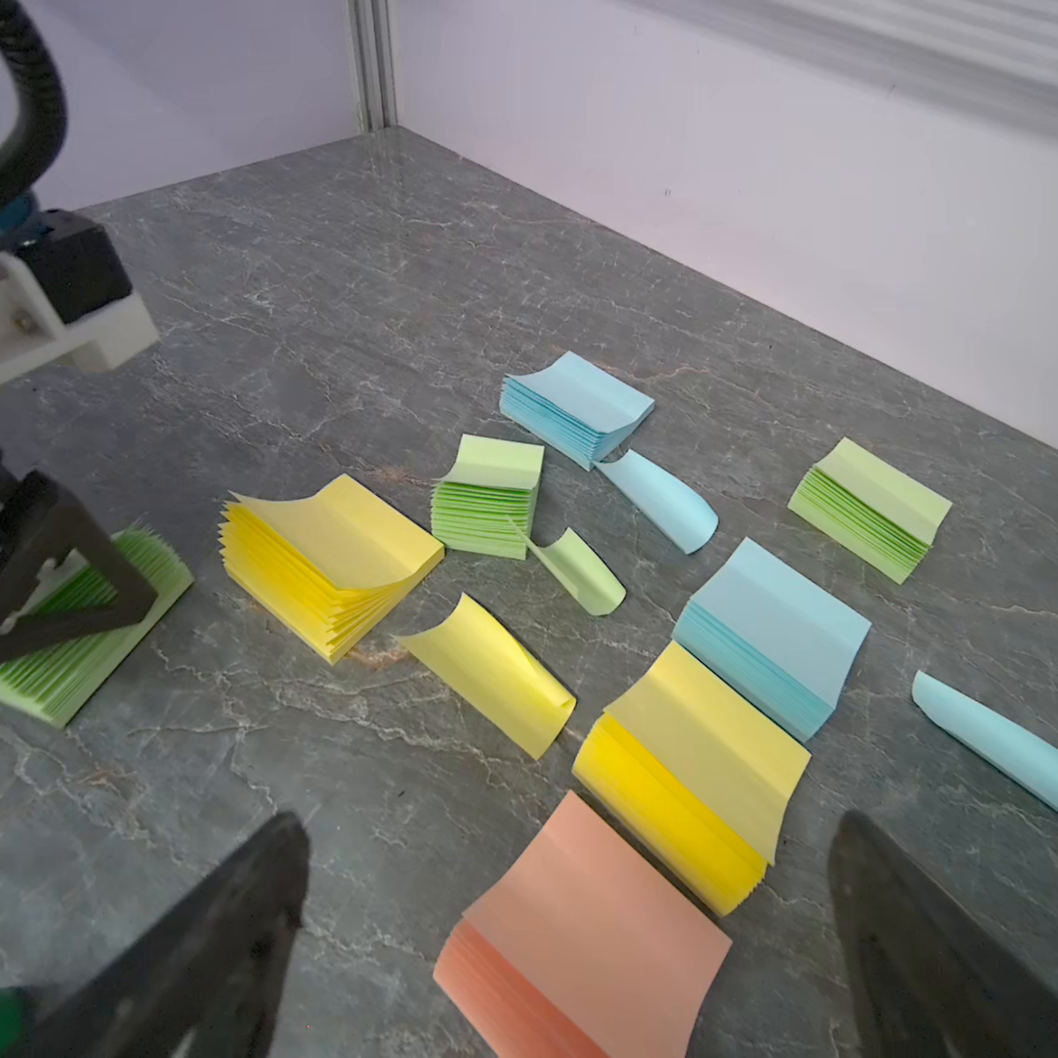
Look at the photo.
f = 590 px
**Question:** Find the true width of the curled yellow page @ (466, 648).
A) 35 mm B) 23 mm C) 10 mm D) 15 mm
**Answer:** A) 35 mm

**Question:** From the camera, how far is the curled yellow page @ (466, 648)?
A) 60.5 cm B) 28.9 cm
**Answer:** B) 28.9 cm

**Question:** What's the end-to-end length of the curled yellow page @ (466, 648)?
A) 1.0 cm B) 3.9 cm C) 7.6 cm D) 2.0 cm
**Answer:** C) 7.6 cm

